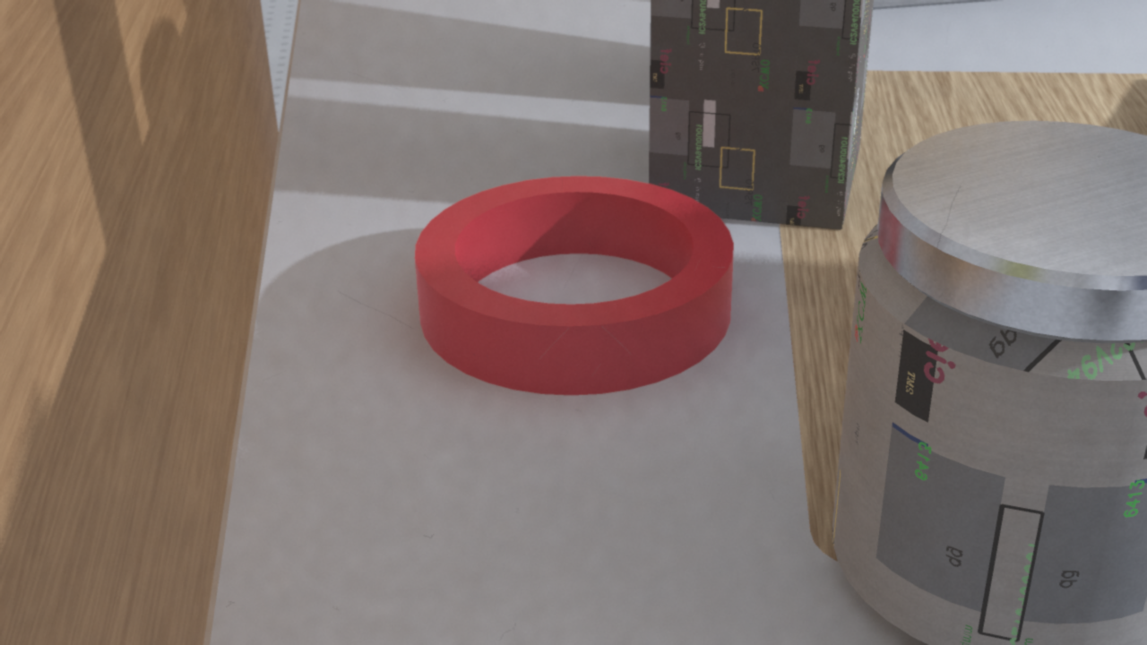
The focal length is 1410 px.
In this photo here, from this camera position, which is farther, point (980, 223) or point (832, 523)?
point (832, 523)

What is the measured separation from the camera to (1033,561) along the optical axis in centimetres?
29.5

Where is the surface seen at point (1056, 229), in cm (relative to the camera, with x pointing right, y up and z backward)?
(9.6, 1.9, -28.1)

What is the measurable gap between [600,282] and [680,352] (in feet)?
0.203

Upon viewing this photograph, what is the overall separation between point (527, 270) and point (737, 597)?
0.573 feet

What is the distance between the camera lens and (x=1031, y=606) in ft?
0.988

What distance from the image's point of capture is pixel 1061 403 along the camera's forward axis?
0.275m

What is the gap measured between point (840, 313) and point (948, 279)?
0.177 meters

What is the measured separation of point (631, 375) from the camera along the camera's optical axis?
418 mm

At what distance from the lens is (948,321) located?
0.931 ft

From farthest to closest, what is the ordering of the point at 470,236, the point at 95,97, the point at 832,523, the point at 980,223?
1. the point at 95,97
2. the point at 470,236
3. the point at 832,523
4. the point at 980,223

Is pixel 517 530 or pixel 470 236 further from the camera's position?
pixel 470 236

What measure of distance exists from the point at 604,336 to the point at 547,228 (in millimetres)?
89

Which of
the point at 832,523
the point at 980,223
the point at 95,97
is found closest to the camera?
the point at 980,223

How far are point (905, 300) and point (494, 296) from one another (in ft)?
0.521

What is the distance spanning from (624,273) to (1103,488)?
22.2cm

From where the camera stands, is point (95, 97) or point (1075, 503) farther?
point (95, 97)

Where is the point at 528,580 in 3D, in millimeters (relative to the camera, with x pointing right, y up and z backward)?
(-11, -64, -349)

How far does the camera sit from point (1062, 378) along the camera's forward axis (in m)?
0.272

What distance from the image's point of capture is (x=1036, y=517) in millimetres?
289

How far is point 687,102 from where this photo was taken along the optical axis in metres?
0.495

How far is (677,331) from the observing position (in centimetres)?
41.9

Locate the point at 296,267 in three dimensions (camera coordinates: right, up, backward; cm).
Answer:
(-9.6, 1.9, -48.9)
